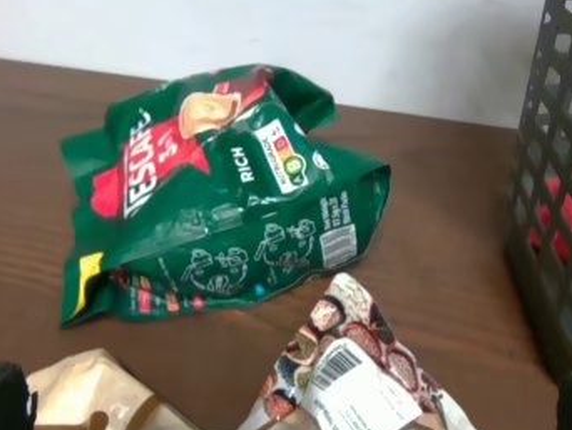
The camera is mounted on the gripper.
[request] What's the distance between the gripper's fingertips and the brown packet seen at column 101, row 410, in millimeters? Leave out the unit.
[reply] 160
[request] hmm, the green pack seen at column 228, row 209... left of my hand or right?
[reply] left
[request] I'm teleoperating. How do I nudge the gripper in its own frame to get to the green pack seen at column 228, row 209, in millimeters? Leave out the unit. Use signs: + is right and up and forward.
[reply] (-37, -65, 201)
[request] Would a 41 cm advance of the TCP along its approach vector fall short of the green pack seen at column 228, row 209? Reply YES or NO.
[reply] NO
